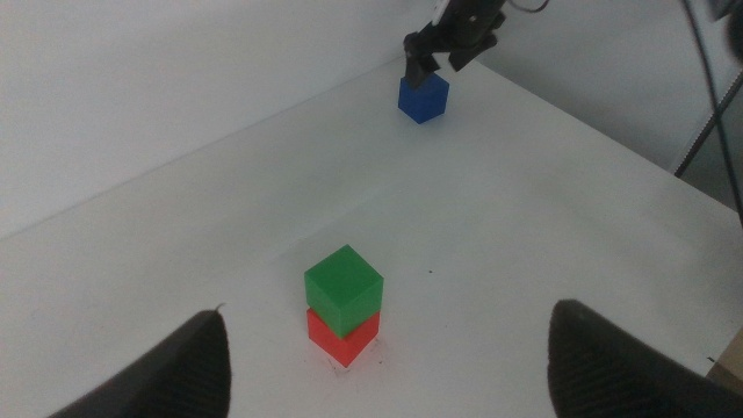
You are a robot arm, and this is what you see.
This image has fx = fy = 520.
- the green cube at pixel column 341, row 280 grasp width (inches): 2.6
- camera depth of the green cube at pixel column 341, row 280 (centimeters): 45.2
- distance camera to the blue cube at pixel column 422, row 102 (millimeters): 735
